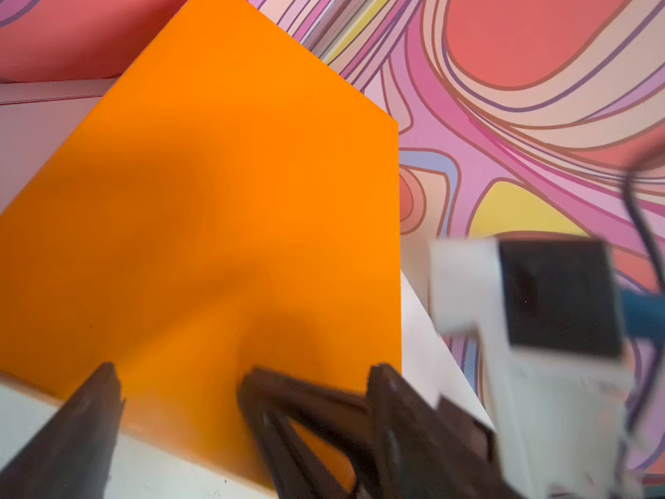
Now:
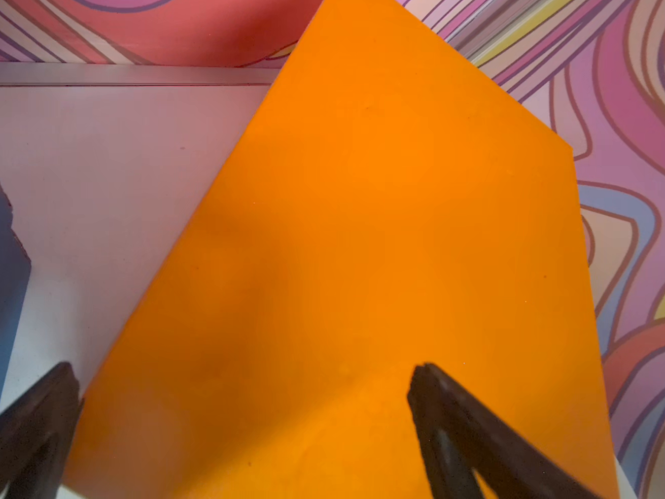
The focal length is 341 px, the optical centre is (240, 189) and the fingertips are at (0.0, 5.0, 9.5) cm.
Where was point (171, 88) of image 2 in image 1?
[34, 104]
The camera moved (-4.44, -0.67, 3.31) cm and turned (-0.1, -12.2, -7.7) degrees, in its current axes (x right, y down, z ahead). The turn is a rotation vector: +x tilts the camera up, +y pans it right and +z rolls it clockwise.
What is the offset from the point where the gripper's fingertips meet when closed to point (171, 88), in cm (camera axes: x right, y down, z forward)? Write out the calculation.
In image 1: (34, 104)
Lens distortion: small
With the camera's turn undone = (34, 104) rotated by (0.1, 12.2, 7.7) degrees = (134, 91)
Parallax in x = 134 - 171 = -37 px
Pixels from centre = 134 - 240 = -106 px
Depth = (focal length × move right - pixels from centre × move ahead) / parallax = (341 × (-4.44) - (-106) × 3.31) / (-37) = (-1514.04 - (-350.86)) / (-37) = -1163.18 / (-37) = 31.4 cm
Right of the camera ≈ -6.3 cm
Down from the camera ≈ -8.7 cm
From the fingertips = (right, down, depth) - fingertips = (-6.3, -8.7, 31.4) - (0.0, 5.0, 9.5) = (-6.3, -13.7, 21.9) cm
Between the fingers? no
